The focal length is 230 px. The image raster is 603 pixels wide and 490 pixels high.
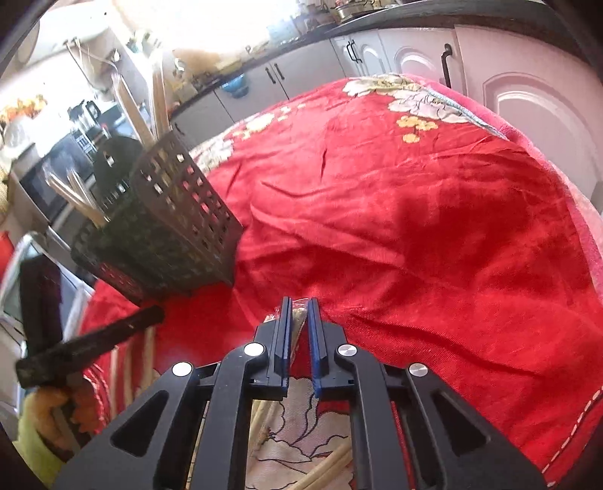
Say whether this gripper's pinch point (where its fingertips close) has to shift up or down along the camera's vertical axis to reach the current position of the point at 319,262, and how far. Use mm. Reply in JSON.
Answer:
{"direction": "up", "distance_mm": 27}

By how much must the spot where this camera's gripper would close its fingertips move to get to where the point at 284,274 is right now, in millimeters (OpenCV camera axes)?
(-12, -19, 28)

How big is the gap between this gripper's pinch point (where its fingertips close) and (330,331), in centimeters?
4.2

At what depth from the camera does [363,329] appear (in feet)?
0.376

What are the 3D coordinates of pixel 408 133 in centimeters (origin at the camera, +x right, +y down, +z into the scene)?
(11.1, -11.8, 19.9)

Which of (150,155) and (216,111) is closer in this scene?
(150,155)

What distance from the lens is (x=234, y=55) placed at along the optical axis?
136.4cm

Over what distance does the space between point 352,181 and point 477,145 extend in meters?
0.119

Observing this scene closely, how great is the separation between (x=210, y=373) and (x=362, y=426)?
0.054 m

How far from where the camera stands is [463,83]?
0.833 feet

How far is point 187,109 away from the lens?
125.0cm

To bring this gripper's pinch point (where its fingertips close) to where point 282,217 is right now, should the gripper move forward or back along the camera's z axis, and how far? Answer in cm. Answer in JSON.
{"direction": "forward", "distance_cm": 5.8}

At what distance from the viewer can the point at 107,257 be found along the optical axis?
0.531ft

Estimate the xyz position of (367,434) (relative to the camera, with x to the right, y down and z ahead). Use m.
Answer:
(0.016, 0.044, 0.040)

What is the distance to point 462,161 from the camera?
0.132m

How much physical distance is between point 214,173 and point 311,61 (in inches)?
51.21

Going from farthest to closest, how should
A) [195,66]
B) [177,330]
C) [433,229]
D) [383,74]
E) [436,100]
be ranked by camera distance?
[195,66] > [383,74] > [436,100] > [177,330] > [433,229]

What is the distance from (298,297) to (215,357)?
7.8 centimetres

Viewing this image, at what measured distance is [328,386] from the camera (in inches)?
2.45

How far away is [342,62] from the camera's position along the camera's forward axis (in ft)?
3.521

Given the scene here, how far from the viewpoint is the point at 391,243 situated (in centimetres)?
13.0

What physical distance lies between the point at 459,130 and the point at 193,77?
2.039m

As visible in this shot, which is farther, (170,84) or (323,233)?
(170,84)

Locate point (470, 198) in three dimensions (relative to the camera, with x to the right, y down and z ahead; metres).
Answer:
(0.109, -0.032, 0.117)

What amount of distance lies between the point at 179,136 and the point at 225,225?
165.9 centimetres

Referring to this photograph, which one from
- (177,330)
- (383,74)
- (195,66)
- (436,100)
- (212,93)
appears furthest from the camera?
(195,66)

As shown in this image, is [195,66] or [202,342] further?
[195,66]
